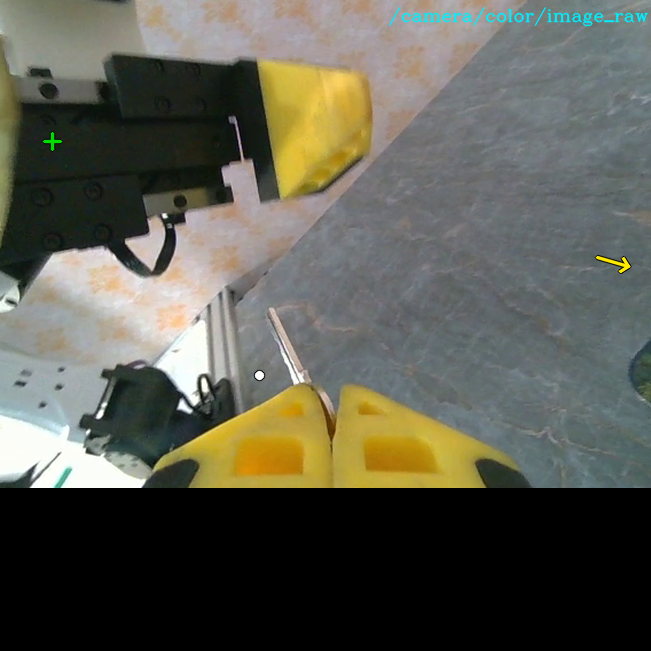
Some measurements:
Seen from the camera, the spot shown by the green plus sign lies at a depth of 15.2 cm.
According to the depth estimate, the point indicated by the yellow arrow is 29.4 cm from the camera.
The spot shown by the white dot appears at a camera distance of 53.5 cm.
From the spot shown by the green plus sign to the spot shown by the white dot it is 42.9 cm.
